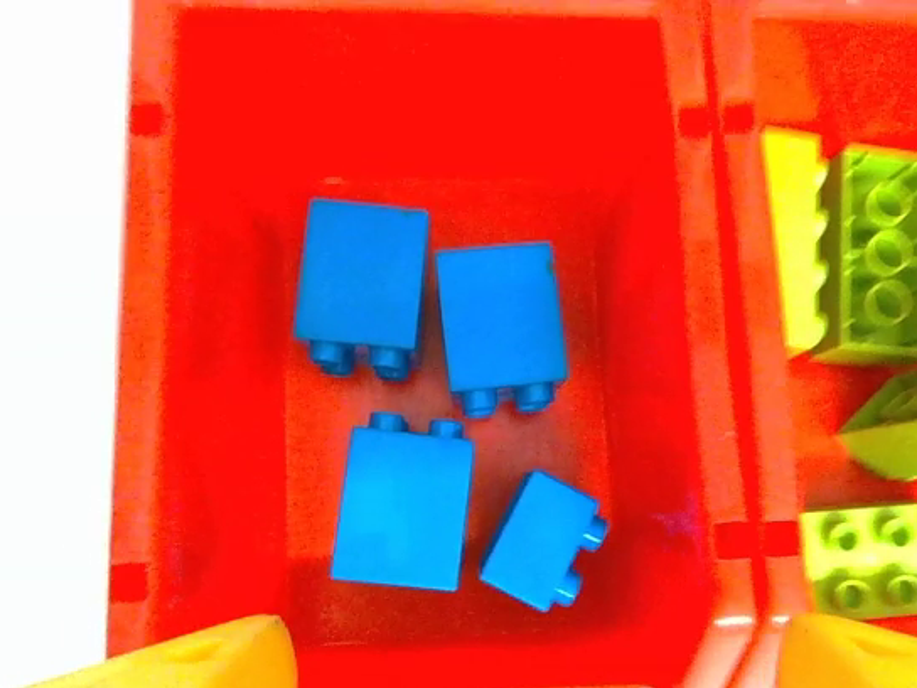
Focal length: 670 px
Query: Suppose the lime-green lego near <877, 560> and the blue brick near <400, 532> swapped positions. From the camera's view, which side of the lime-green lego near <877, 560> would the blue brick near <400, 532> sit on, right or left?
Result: right
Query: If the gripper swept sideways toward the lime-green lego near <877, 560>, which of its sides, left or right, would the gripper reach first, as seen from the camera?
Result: left
